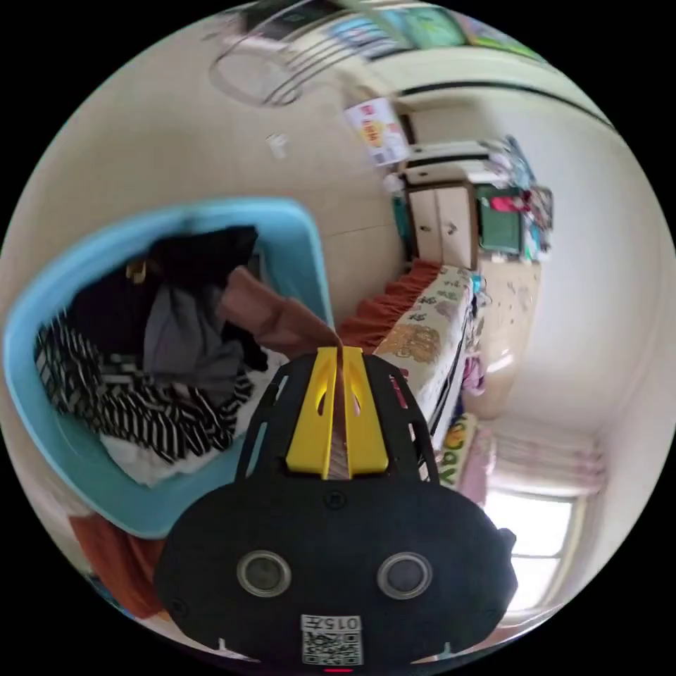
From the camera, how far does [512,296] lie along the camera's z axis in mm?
1359

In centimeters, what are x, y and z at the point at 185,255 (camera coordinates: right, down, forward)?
(-22.4, -12.9, 21.6)

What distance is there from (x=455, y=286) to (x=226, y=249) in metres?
1.057

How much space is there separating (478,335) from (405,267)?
0.790 meters

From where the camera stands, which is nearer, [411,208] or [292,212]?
[292,212]

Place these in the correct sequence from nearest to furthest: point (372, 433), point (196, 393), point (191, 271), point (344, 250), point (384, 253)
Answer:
point (372, 433) < point (191, 271) < point (196, 393) < point (344, 250) < point (384, 253)

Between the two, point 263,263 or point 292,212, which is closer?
point 292,212

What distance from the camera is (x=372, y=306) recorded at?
2.508ft

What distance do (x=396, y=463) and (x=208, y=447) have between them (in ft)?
1.326

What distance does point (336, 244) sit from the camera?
0.784 meters

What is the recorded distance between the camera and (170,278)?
220 mm

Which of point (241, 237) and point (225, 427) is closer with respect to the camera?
point (241, 237)

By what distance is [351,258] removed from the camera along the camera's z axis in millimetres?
872

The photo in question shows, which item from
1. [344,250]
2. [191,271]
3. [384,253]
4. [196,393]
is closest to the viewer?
[191,271]

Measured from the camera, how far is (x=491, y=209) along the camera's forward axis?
0.936 meters

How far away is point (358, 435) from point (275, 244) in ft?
1.221

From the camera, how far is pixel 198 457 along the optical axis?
0.290m

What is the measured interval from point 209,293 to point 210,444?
0.937ft

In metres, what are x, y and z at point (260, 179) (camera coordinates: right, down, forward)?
(-0.250, -0.516, 0.457)

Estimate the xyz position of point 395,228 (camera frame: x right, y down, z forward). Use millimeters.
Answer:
(383, -807, 1200)

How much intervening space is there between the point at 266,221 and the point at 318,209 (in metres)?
0.535

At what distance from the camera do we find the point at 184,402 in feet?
0.950

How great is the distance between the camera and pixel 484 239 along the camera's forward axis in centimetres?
109.9
